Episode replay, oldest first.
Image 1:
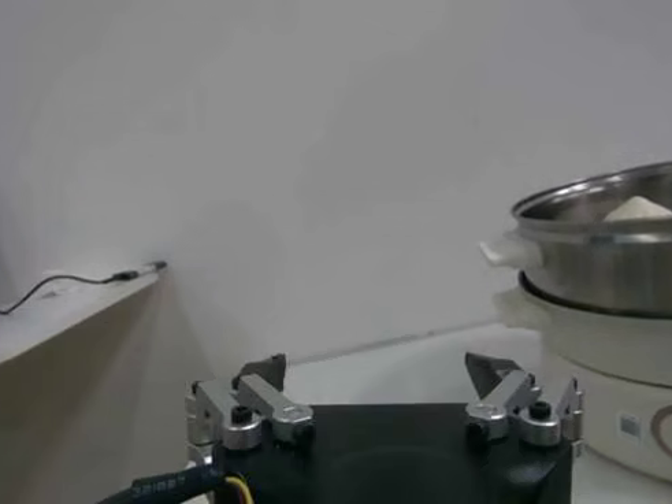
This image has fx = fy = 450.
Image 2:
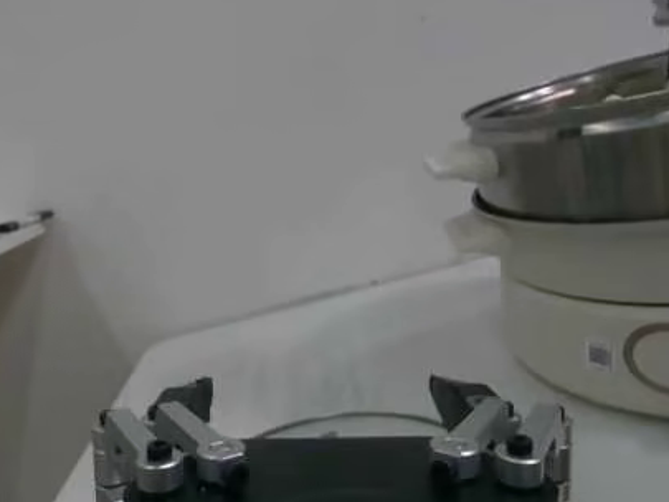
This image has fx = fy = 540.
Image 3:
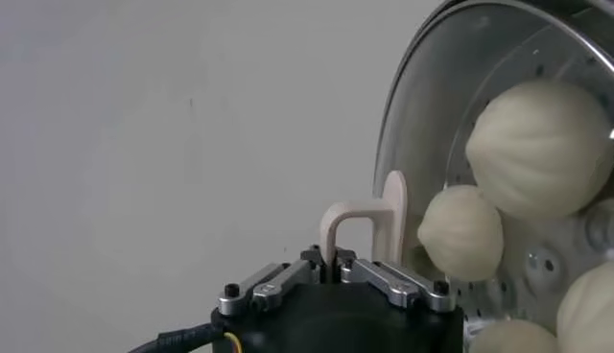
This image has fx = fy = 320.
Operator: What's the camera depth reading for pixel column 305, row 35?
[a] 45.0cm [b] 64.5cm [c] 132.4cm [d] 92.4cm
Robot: [a] 45.0cm
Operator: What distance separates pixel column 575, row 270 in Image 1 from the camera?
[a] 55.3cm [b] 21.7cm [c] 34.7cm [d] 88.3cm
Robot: [c] 34.7cm
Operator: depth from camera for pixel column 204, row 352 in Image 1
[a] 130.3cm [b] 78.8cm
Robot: [b] 78.8cm
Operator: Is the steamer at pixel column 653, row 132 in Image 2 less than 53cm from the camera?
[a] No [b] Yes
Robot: [b] Yes
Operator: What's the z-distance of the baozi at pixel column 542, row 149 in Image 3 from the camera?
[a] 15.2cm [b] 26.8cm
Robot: [a] 15.2cm
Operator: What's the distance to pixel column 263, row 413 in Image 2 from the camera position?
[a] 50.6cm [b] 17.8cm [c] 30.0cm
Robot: [a] 50.6cm
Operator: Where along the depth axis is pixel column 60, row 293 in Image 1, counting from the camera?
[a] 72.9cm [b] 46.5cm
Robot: [a] 72.9cm
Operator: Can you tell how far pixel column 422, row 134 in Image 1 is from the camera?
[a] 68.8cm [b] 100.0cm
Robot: [a] 68.8cm
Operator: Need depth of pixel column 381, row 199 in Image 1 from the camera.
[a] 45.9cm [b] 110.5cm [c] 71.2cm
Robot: [c] 71.2cm
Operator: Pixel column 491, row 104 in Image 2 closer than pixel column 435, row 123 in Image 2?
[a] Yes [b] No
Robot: [a] Yes
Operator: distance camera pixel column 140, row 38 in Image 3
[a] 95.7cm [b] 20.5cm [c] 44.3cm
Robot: [c] 44.3cm
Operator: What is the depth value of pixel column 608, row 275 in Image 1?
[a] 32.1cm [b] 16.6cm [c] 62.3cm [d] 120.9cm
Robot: [a] 32.1cm
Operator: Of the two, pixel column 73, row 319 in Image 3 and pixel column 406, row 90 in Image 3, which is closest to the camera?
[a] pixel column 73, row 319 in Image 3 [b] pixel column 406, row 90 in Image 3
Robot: [b] pixel column 406, row 90 in Image 3
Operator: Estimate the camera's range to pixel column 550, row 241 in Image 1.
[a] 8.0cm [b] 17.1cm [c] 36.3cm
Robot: [c] 36.3cm
